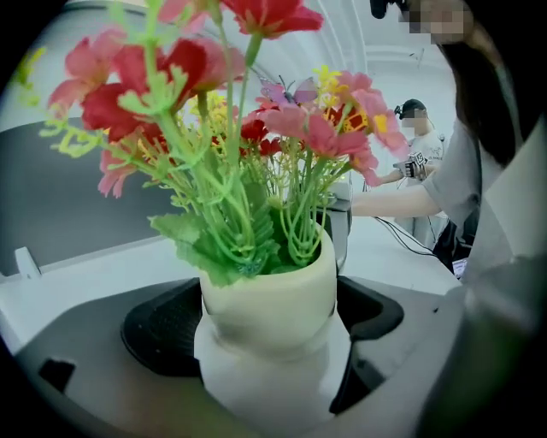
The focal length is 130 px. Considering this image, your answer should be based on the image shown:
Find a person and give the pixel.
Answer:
[430,147]

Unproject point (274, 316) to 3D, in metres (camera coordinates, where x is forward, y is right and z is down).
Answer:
(0.054, 0.000, 0.048)

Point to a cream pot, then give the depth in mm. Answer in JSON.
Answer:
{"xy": [269, 300], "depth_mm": 54}

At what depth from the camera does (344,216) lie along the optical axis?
150mm

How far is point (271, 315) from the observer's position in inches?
2.12

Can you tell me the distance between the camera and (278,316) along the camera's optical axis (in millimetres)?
54

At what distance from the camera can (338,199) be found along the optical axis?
168mm

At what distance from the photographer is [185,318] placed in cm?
5.5

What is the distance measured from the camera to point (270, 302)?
0.05 meters

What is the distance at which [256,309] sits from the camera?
0.176 feet

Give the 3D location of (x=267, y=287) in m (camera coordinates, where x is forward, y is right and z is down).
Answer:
(0.054, -0.003, 0.032)

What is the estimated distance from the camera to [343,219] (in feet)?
0.48
